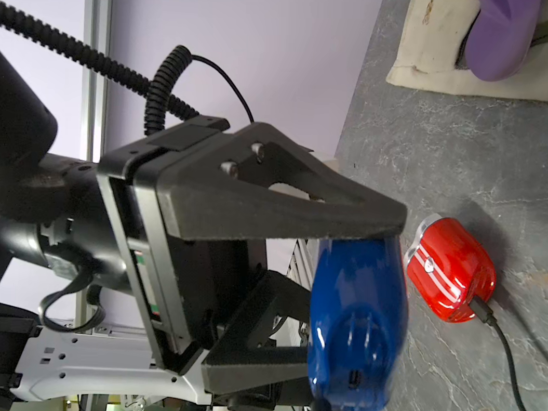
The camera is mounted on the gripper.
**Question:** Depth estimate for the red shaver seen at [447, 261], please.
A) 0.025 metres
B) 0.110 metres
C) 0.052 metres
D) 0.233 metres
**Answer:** D) 0.233 metres

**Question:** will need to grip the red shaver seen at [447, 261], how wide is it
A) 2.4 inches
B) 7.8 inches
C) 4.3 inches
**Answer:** A) 2.4 inches

